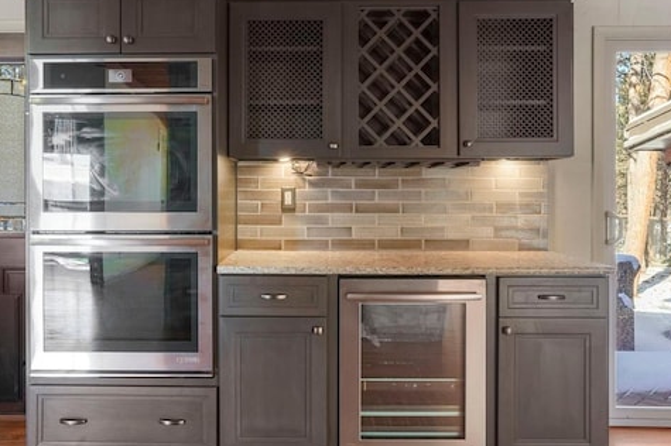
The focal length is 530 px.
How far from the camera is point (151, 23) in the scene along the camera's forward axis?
2.16m

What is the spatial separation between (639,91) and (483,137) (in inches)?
41.3

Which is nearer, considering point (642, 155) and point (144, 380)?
point (144, 380)

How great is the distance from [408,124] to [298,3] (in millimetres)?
764

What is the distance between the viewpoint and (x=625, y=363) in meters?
2.95

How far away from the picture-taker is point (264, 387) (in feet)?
7.16

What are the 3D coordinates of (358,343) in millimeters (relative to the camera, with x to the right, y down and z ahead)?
(91, 500, 2200)

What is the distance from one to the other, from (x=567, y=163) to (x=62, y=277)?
8.28ft

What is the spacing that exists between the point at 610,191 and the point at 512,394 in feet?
4.30

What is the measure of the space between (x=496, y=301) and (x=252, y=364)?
1.05 meters

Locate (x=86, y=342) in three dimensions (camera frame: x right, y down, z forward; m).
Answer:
(-1.05, 0.50, 2.17)

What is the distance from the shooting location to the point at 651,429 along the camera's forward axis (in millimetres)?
2838

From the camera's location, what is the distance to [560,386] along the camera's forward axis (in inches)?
88.0

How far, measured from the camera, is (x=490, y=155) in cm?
250

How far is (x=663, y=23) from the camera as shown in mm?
2837

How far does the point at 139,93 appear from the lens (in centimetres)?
213

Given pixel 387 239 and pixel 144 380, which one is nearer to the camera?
pixel 144 380

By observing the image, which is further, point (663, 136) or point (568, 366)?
point (663, 136)

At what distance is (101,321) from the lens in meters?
2.17

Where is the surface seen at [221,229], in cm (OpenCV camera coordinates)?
(-50, 3, 228)

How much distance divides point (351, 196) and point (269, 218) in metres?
0.45
